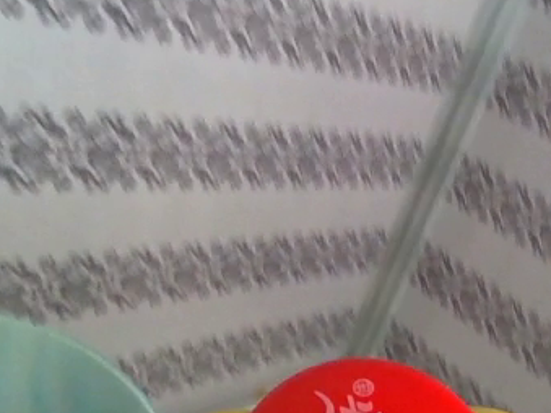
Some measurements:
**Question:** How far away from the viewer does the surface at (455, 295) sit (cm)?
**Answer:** Approx. 84.2 centimetres

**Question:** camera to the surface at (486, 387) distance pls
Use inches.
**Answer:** Approx. 32.0 inches

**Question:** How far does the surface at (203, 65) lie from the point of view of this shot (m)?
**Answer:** Approx. 0.573 metres

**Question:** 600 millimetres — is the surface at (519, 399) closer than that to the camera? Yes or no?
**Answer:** No

